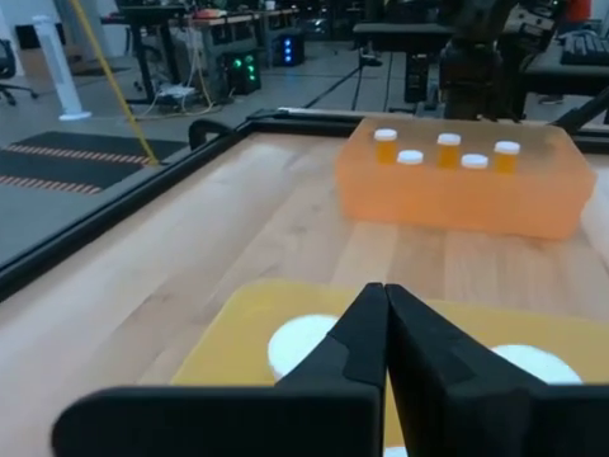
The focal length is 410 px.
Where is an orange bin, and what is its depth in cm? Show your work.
Pixel: (527, 203)
Edge pixels: (337, 161), (593, 186)
Span in the image = √((593 − 337)² + (186 − 161)²) = 257 px
True span ≈ 24.0 cm
Distance = focal length × true span ÷ span in the image = 410 × 24.0 ÷ 257 = 38.3 cm
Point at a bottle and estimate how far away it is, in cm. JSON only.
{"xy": [386, 135], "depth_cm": 50.3}
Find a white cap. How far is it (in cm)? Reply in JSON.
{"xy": [411, 158], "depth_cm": 43.1}
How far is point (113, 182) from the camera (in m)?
2.601
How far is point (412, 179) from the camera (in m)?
0.404
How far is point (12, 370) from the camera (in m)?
0.268
